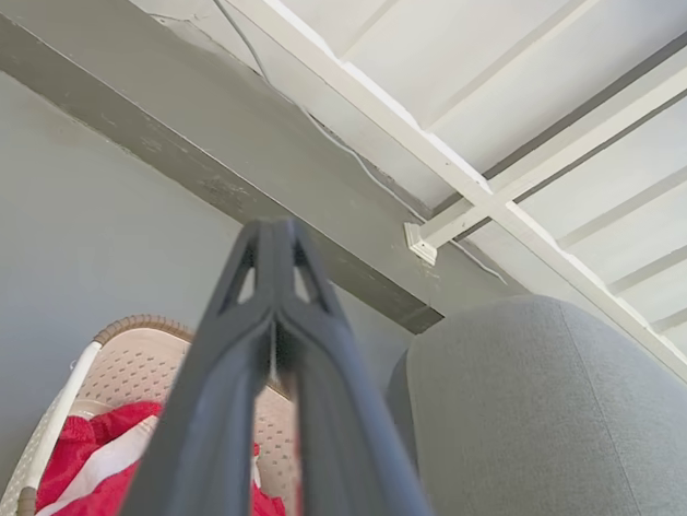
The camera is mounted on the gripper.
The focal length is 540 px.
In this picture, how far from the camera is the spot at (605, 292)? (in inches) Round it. It's 46 in away.
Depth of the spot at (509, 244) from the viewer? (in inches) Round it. Approximately 51 in.
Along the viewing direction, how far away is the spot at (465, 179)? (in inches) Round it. About 37 in.
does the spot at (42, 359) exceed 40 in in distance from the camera Nope.
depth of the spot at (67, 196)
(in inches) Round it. Roughly 24 in.
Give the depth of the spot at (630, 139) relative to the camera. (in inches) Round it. Around 44 in.
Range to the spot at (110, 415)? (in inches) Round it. Approximately 19 in.
